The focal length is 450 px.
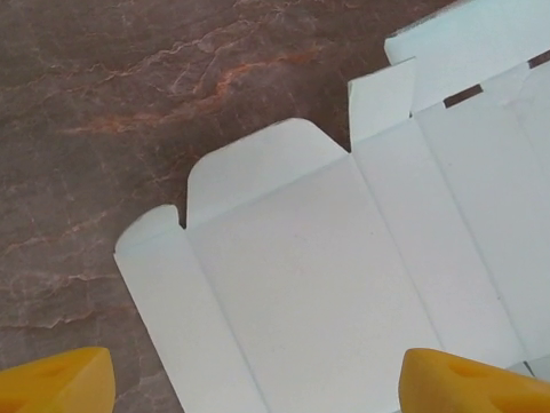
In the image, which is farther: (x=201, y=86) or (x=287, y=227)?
(x=201, y=86)

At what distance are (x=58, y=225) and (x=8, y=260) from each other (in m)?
0.029

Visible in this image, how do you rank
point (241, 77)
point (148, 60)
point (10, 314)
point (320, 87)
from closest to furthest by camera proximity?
point (10, 314)
point (148, 60)
point (241, 77)
point (320, 87)

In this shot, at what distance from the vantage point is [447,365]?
8.3 cm

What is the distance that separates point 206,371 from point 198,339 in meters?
0.018

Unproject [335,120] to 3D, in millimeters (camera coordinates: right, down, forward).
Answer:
(41, -59, 310)

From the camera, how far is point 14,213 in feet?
0.724

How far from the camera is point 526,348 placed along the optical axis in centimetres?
25.0

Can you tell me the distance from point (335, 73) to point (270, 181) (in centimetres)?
11.7

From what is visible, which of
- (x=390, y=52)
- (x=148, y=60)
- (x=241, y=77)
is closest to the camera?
(x=390, y=52)

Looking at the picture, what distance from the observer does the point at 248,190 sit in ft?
0.799

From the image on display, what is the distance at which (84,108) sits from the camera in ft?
0.801

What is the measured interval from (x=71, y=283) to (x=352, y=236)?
151 millimetres

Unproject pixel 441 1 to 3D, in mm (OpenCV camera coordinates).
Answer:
(137, -169, 375)

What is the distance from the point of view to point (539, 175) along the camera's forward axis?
24.4cm

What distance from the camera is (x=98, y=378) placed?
85 mm

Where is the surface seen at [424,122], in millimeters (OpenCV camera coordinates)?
(81, -45, 248)

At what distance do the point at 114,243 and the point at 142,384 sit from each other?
0.075 meters

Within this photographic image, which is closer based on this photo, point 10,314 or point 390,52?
point 10,314

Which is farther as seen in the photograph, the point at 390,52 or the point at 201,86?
the point at 201,86

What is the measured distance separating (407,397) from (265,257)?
159mm

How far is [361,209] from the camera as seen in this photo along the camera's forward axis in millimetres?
250

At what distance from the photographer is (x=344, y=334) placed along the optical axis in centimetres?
24.8
